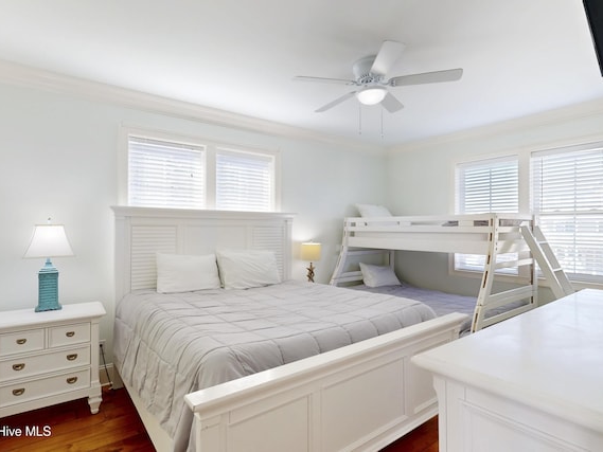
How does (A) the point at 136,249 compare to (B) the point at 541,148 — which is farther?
(B) the point at 541,148

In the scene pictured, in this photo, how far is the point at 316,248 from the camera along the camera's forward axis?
13.1ft

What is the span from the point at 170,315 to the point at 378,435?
1.34m

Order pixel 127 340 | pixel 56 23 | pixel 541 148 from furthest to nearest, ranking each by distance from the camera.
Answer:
pixel 541 148 → pixel 127 340 → pixel 56 23

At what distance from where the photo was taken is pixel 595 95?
3111 mm

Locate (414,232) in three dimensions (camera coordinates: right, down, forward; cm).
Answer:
(118, 7, 360)

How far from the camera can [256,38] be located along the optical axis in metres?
2.15

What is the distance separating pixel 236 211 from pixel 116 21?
1.96 meters

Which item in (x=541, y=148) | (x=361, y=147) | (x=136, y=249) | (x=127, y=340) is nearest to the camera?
(x=127, y=340)

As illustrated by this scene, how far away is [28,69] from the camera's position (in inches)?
97.9

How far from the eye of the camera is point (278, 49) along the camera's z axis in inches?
89.6

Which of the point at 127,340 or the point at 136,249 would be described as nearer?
the point at 127,340

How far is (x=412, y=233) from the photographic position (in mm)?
3625

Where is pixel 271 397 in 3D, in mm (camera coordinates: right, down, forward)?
(-119, 685, 1358)

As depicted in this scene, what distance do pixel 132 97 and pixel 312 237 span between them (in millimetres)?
2469

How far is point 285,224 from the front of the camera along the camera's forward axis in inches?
157

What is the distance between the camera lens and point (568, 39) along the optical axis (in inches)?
85.8

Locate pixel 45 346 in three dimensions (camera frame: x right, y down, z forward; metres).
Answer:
(-1.69, 0.80, 2.21)

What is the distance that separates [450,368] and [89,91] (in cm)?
323

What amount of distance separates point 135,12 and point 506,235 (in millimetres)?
3279

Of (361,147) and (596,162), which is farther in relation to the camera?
(361,147)

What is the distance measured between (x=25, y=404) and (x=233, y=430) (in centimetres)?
179

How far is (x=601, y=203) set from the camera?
331 cm
